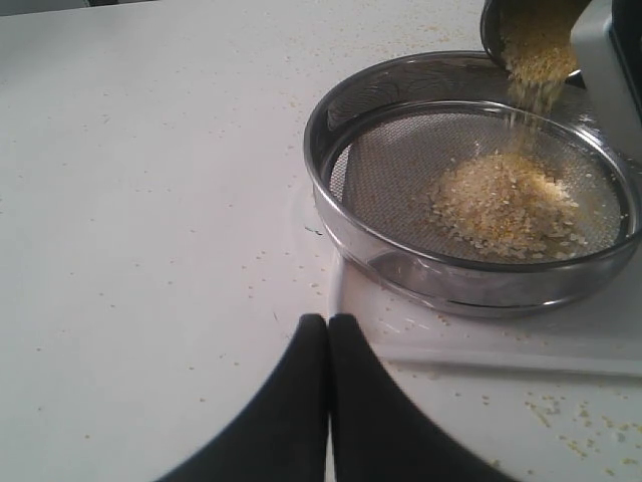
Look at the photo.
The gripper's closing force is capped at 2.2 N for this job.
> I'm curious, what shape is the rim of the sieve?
Round, like a ring.
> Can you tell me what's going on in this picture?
Golden-brown grains are being poured from a dark container into a metal-rimmed mesh sieve that sits over a pale tray on a white surface.
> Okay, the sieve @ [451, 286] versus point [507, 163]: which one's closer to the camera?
sieve @ [451, 286]
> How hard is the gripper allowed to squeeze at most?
2.2 N
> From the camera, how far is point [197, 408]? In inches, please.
9.8
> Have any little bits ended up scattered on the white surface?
Yes, some small bits are scattered on the white surface.
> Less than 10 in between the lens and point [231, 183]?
no
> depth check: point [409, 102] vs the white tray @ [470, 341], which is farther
point [409, 102]
